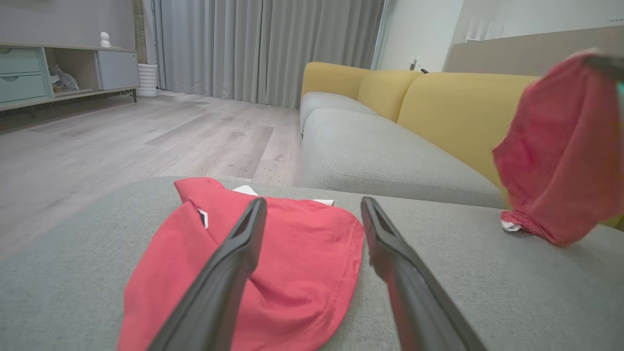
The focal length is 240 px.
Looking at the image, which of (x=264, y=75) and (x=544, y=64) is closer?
(x=544, y=64)

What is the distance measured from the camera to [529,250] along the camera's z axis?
1.047 ft

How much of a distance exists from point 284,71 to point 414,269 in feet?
11.899

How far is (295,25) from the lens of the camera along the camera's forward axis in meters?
3.057

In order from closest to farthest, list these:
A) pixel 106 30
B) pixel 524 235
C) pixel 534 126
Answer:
1. pixel 534 126
2. pixel 524 235
3. pixel 106 30

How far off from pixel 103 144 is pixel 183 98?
184.3cm

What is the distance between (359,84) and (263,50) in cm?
147.8

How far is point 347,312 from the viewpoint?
19.8 cm

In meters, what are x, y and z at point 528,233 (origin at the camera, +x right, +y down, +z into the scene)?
(0.339, 0.073, 0.364)

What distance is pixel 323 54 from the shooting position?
3226 millimetres

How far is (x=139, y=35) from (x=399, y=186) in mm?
3168

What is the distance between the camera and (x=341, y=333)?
0.182 m

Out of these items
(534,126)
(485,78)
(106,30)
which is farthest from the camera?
(106,30)

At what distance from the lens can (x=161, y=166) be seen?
1.193m

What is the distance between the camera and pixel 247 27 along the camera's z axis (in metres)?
3.027

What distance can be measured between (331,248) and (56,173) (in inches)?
54.04

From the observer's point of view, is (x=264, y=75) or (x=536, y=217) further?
(x=264, y=75)

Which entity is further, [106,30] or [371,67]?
[371,67]

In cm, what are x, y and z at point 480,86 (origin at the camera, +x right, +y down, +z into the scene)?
(66.4, -40.0, 92.4)

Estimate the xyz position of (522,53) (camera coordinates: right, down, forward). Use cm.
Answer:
(97.6, -62.3, 106.2)

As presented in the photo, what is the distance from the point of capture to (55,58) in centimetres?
174.7

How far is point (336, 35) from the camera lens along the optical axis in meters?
3.140

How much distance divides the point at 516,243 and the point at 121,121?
7.633 feet
